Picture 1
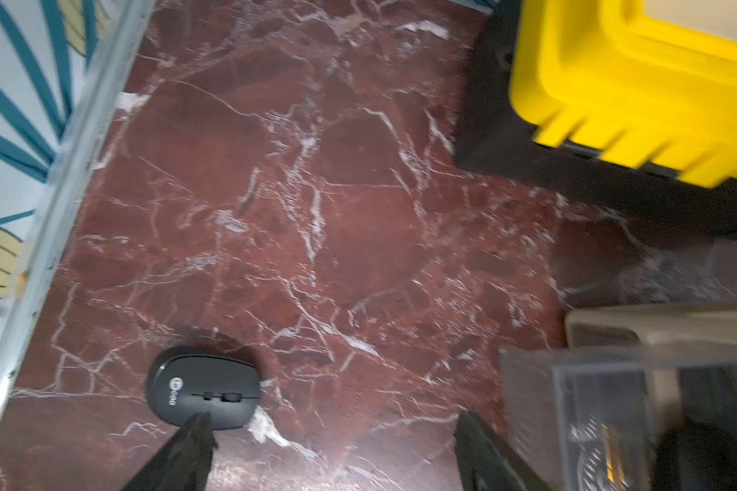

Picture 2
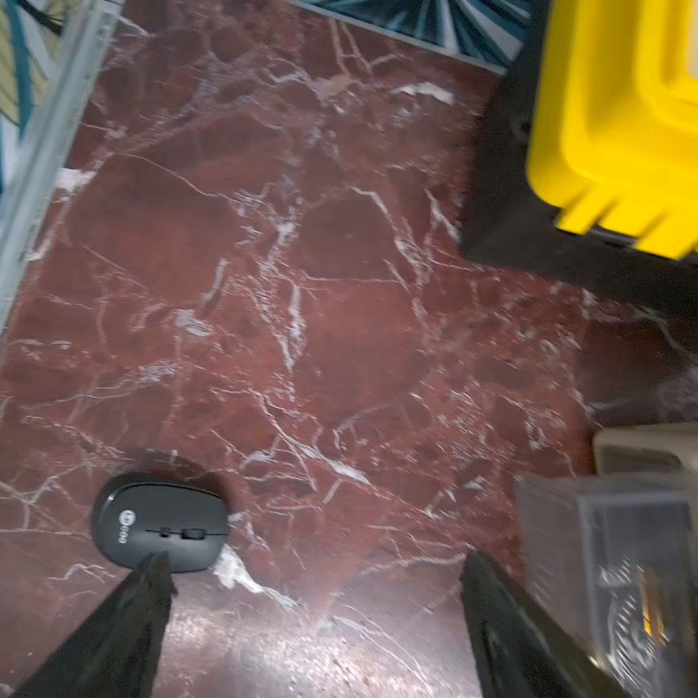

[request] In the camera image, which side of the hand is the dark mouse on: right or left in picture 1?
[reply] Left
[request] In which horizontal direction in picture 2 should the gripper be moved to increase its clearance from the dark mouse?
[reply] Right
